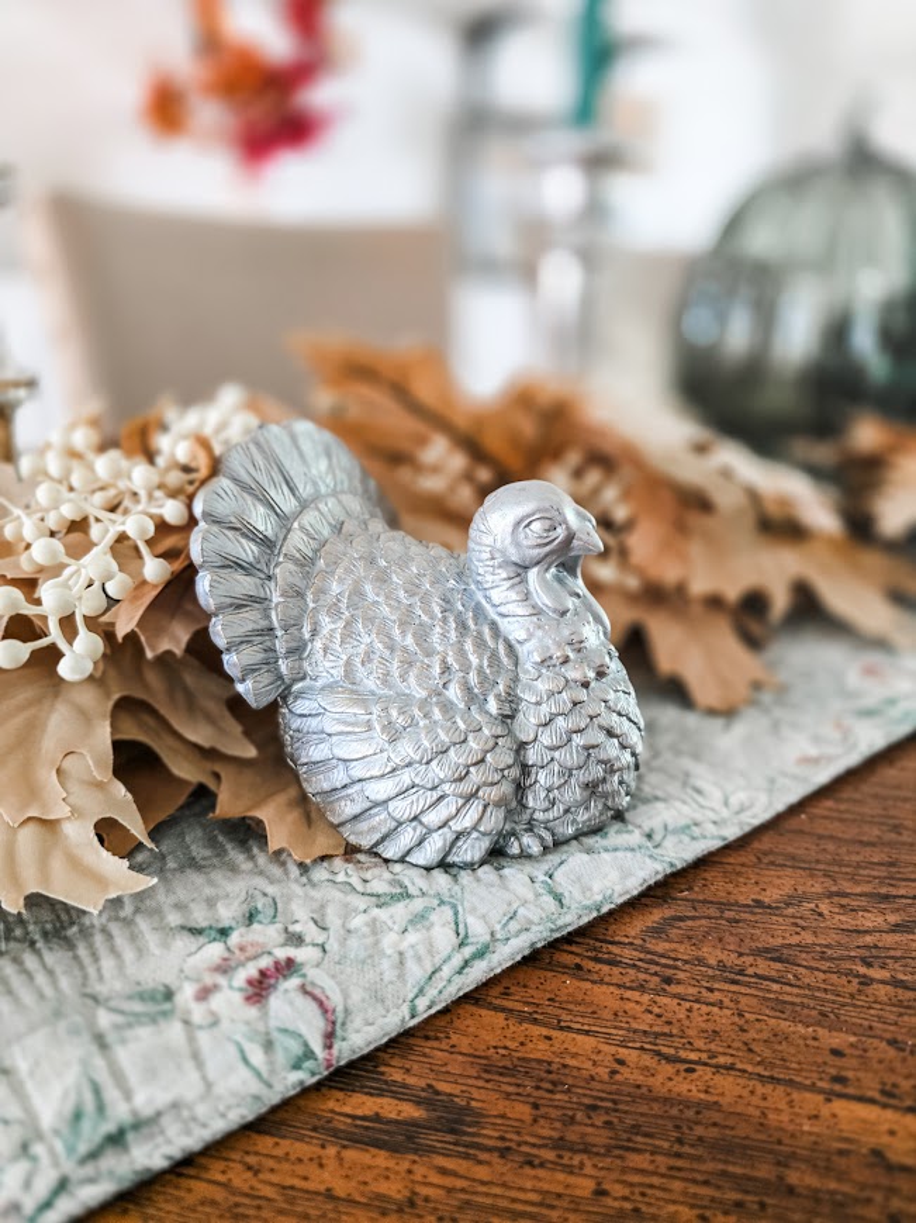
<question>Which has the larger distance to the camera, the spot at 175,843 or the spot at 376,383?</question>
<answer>The spot at 376,383</answer>
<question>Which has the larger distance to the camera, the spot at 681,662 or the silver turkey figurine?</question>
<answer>The spot at 681,662</answer>
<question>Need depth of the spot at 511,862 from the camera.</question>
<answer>35.1cm</answer>
